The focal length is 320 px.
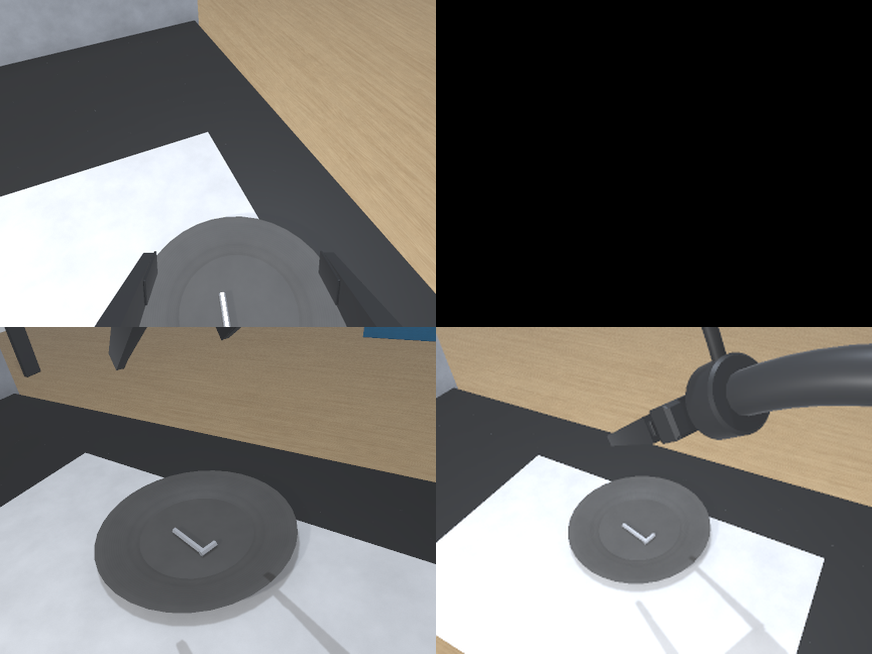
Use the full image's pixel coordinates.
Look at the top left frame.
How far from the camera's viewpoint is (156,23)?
83.9cm

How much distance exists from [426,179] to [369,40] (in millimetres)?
1107

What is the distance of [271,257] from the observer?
1.434ft

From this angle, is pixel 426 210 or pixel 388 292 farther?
pixel 426 210

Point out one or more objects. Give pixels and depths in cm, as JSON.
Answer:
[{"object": "plate", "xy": [252, 285], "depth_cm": 41.7}, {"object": "hex key", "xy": [227, 325], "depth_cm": 38.1}]

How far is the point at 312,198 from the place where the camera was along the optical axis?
1.664 feet

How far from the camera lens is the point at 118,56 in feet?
2.521

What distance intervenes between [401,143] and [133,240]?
1.421 meters

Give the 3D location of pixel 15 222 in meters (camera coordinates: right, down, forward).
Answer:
(-0.304, 0.088, 0.485)

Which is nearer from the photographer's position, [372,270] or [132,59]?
[372,270]

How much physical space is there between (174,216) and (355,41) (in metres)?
2.019

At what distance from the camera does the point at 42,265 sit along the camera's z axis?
1.447 feet

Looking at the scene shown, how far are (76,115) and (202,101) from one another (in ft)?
0.823

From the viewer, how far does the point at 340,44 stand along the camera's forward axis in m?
2.035

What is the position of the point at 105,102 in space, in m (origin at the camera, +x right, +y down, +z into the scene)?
(-0.230, -0.125, 0.662)

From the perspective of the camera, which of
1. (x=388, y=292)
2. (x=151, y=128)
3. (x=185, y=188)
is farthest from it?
(x=151, y=128)

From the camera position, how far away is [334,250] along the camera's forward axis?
0.452 metres

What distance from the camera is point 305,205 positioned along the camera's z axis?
0.499 meters
